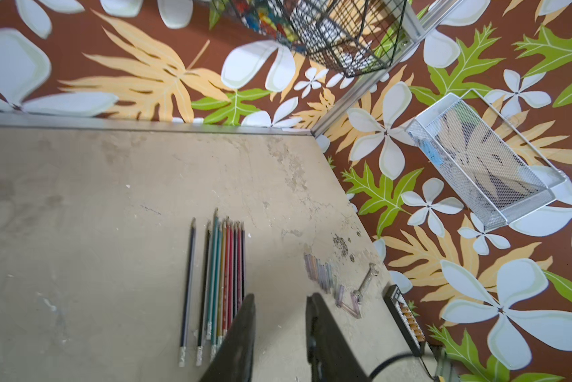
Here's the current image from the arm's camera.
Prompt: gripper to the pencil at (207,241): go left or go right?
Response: left

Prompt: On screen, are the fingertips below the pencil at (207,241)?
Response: yes

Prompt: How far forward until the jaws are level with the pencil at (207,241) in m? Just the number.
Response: 0.228

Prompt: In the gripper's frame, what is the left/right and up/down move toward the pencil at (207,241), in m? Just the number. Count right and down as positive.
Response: (-0.125, 0.166)

